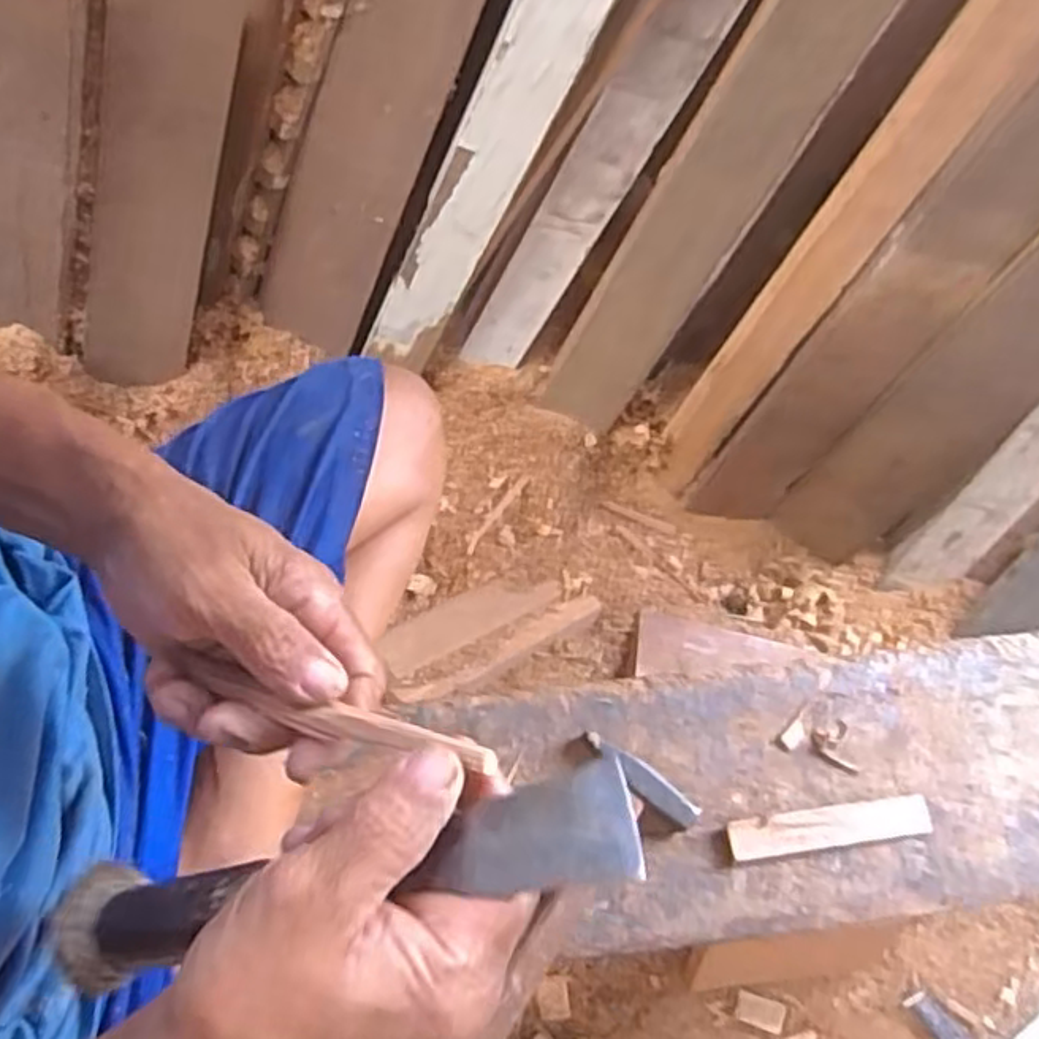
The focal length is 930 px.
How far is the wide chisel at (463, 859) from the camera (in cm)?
32.5
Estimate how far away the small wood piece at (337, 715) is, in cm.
33.2
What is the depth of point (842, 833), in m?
0.643
